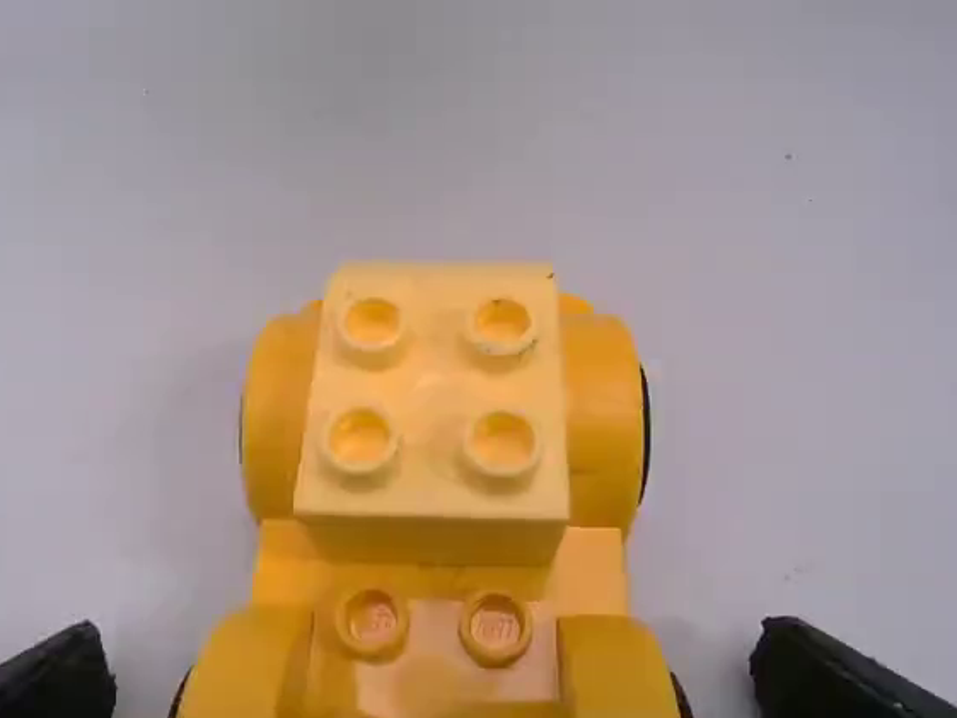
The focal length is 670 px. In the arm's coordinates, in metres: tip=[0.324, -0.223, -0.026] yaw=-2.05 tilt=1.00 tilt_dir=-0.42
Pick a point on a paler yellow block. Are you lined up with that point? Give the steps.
Paler yellow block: pixel (434, 393)
Spot straight below the gripper: (434, 657)
Gap right in the image ≈ 0.004 m
Gap up in the image ≈ 0.026 m
Image right, in the arm's axes = (cos(yaw), sin(yaw)) = (cos(-2.05), sin(-2.05)) = (-0.461, -0.887)
Image up, in the arm's axes = (-sin(yaw), cos(yaw)) = (0.887, -0.461)
Move = gap right × image right + gap up × image up = 0.004 × (-0.461, -0.887) + 0.026 × (0.887, -0.461) = (0.021, -0.016) m
Goal = tip + move = (0.324, -0.223) + (0.021, -0.016) = (0.345, -0.239) m
Distance to move = √(0.021² + (-0.016)²) = 0.026 m
Lined up (within 0.02 m)? 0.026 ≥ 0.02, so no
